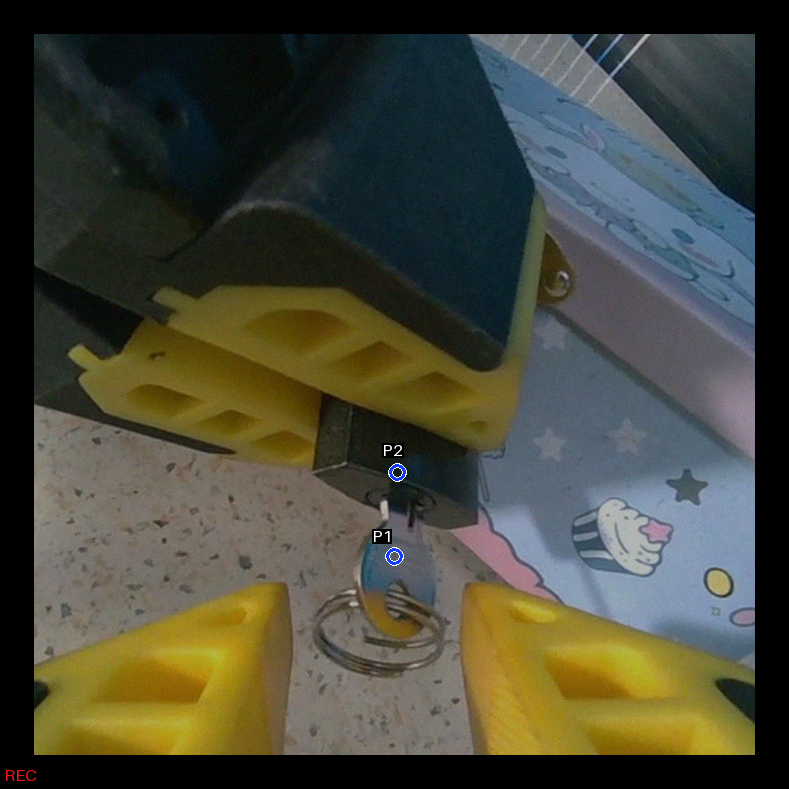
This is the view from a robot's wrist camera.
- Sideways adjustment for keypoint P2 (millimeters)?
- Probably 3 mm right.
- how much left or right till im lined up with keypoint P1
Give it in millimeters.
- 3 mm right, roughly.
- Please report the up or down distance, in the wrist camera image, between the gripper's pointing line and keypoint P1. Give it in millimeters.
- Jog 6 mm up.
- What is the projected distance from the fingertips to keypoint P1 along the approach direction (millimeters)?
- Approx. 6 mm.
